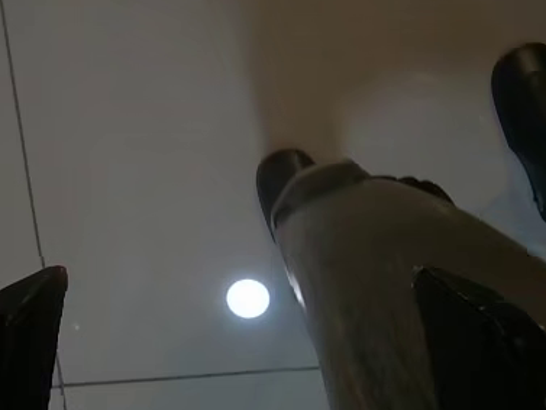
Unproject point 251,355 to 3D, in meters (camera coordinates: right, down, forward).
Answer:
(-0.024, 0.162, 0.628)

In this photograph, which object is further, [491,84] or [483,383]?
[491,84]

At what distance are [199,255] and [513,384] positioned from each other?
0.532m

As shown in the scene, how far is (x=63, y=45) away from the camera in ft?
1.818

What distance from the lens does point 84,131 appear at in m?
0.571

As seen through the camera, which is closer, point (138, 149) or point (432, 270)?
point (432, 270)

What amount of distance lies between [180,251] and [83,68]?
204 millimetres

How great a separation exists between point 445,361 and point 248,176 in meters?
0.493

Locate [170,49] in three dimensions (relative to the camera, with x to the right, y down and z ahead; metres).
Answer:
(-0.098, -0.147, 0.562)

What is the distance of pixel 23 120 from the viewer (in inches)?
22.18

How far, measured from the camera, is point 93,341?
611 millimetres

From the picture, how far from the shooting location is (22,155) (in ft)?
1.869

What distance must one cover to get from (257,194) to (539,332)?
0.511 m

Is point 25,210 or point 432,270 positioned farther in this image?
point 25,210

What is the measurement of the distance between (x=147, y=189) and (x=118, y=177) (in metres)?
0.031

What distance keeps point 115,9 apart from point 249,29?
0.128 meters

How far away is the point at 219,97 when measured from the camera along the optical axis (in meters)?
0.574

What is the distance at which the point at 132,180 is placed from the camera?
583mm

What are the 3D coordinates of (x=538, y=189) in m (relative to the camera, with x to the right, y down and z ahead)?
(0.241, -0.014, 0.569)

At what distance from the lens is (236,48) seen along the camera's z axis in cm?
56.5

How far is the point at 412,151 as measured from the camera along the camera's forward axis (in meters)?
0.592
